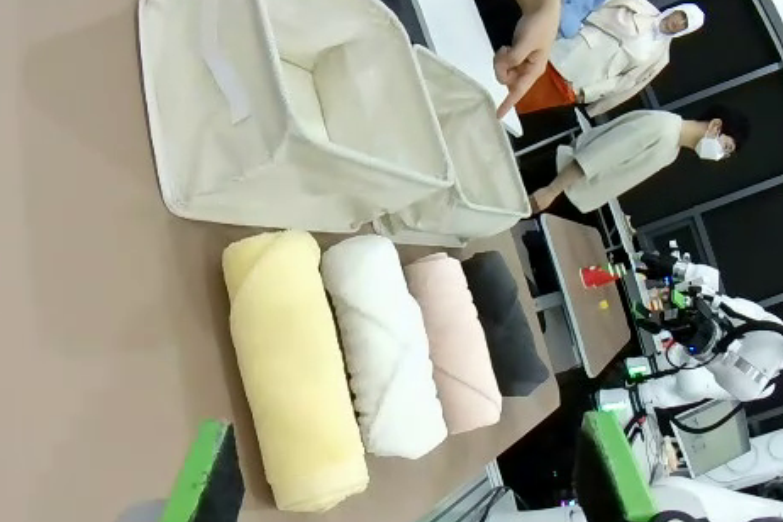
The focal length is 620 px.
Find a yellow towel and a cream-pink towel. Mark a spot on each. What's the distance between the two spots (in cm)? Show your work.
Yellow towel: pixel (283, 321), depth ~ 44.2 cm
Cream-pink towel: pixel (466, 388), depth ~ 68.9 cm
Difference in the image plane ~ 19.0 cm
Depth difference = 68.9 - 44.2 = 24.7 cm
Distance = sqrt(difference in the image plane**2 + depth difference**2) = sqrt(19.0**2 + 24.7**2) = 31.2 cm
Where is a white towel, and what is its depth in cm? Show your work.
Position in the image: (385, 341)
Edges: (357, 238), (412, 459)
Size in pixels = sqrt((412 - 357)**2 + (459 - 238)**2) = 228 px
Real size ~ 20.9 cm
Depth = focal length * real size / size in pixels = 620 * 20.9 / 228 = 56.8 cm
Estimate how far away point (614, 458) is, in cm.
11.5
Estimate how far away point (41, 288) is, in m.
0.332
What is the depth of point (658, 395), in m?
2.164
